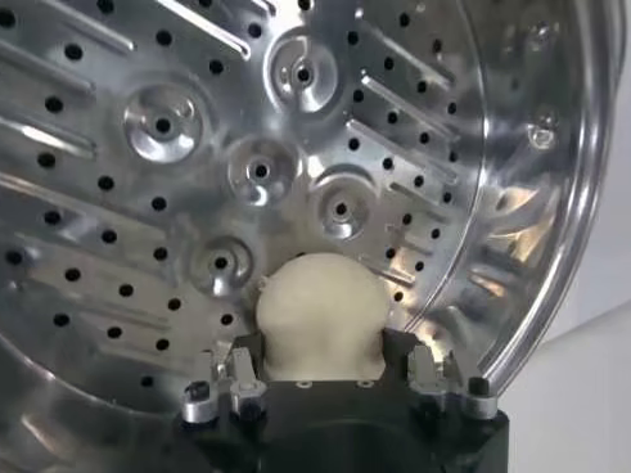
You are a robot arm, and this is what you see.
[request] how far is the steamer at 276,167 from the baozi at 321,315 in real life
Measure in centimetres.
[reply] about 8.1 cm
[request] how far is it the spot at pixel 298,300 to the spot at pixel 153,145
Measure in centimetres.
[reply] about 10.5 cm
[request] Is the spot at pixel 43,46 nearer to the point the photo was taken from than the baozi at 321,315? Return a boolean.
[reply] true
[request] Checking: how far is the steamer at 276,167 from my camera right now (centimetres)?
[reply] about 21.8 cm
